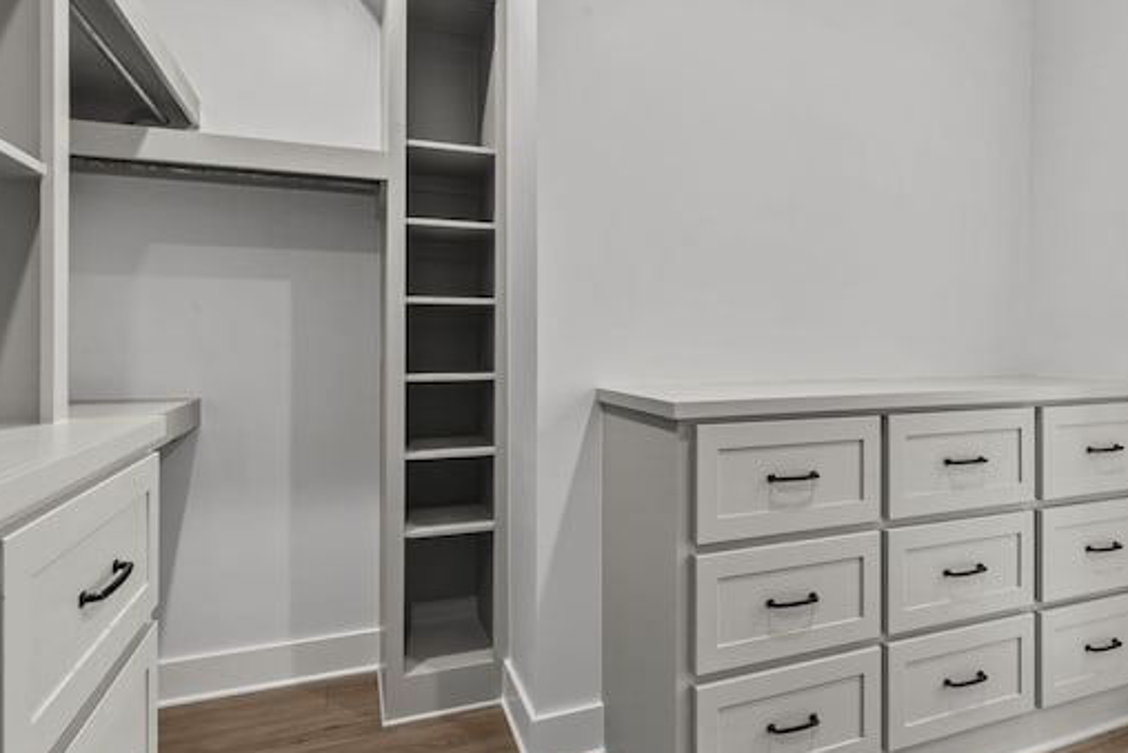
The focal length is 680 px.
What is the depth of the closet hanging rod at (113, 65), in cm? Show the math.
Edge pixels: (68, 9), (168, 126)
Actual span ≈ 41.6 cm
Span in the image = √((168 − 68)² + (126 − 9)²) = 154 px
Distance from the camera = focal length × actual span ÷ span in the image = 680 × 41.6 ÷ 154 = 183.7 cm
